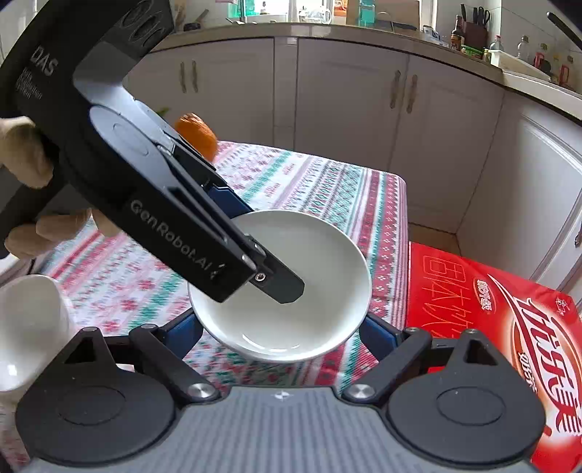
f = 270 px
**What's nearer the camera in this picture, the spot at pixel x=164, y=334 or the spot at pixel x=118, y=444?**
The spot at pixel x=118, y=444

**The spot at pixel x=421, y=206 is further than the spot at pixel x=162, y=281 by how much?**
75.3 cm

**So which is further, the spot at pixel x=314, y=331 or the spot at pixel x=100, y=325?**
The spot at pixel x=100, y=325

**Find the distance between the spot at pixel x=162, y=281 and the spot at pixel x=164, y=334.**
16.8 cm

